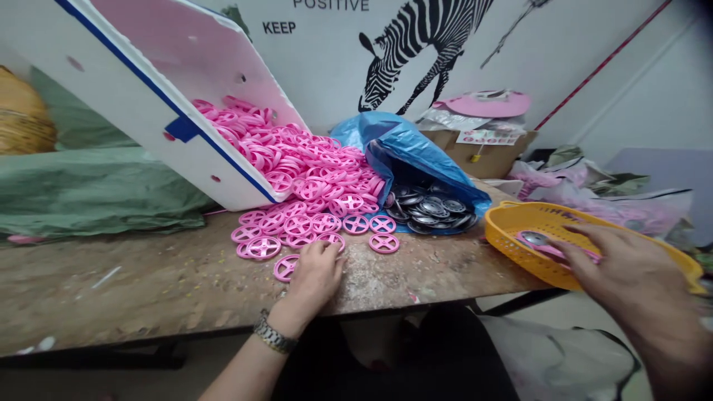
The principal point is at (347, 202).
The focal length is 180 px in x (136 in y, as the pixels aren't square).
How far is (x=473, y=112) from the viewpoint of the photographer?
88.0 centimetres

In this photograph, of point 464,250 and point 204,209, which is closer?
point 464,250

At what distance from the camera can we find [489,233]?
1.238 ft

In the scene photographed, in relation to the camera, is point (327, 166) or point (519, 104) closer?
point (327, 166)

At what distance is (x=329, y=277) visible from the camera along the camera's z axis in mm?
257

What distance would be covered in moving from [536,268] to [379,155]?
1.360 ft

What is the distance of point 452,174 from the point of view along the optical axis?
0.468 metres

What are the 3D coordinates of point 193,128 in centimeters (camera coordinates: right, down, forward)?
(-27.8, -17.8, 32.1)

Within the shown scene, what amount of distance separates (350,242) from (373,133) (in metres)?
0.515

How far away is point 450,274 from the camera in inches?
12.99

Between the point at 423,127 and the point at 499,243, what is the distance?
1070 millimetres

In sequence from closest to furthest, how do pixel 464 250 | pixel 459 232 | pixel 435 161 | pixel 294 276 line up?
pixel 294 276 < pixel 464 250 < pixel 459 232 < pixel 435 161

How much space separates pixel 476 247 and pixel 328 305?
0.344 meters

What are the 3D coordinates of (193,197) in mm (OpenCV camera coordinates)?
(-428, -22, 495)

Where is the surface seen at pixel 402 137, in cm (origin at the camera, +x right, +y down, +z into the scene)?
(15.1, -23.0, 47.3)

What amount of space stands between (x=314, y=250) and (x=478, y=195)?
1.377 feet

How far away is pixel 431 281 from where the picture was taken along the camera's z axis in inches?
12.52

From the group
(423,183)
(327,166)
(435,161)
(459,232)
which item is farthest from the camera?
(423,183)

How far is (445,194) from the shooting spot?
48.8 cm

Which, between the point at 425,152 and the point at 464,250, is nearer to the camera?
the point at 464,250

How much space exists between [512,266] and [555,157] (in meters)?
1.674

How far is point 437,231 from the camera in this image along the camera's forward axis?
43.0cm

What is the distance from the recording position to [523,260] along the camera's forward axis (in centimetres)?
31.8
